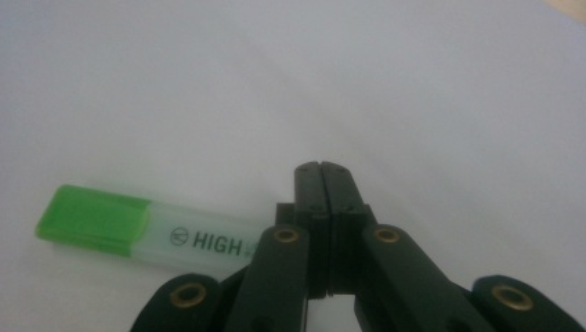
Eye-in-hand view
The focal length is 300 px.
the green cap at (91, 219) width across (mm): 23
